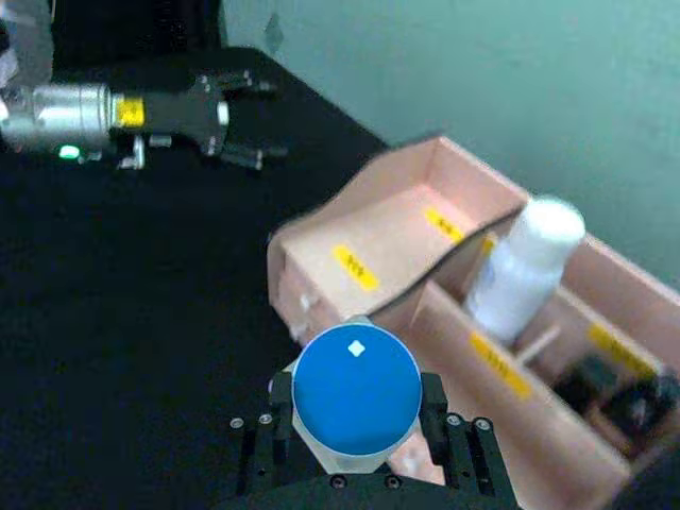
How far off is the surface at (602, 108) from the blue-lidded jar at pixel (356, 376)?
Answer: about 376 millimeters
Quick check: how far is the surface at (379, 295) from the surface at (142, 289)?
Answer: about 235 millimeters
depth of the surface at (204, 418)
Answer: about 325 millimeters
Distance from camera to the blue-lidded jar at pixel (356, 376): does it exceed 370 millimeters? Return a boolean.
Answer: false
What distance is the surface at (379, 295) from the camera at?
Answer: about 323 millimeters
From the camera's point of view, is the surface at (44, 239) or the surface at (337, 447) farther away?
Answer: the surface at (44, 239)
